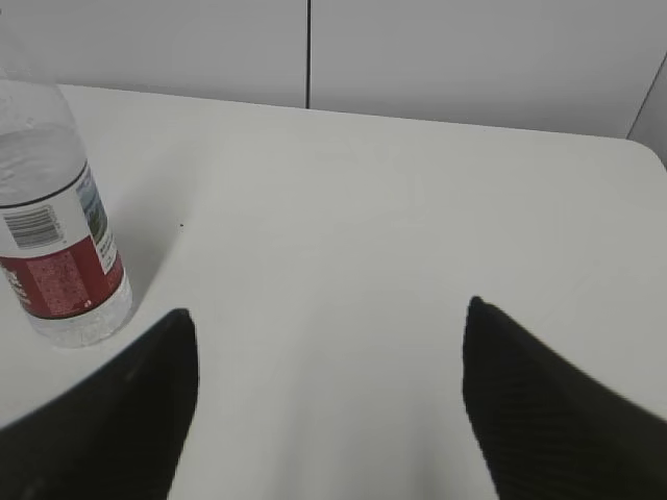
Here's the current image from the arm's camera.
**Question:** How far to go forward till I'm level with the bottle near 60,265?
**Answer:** 15.6 cm or so.

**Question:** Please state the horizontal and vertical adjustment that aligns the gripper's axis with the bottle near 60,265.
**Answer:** It's 14.6 cm left and 6.2 cm down.

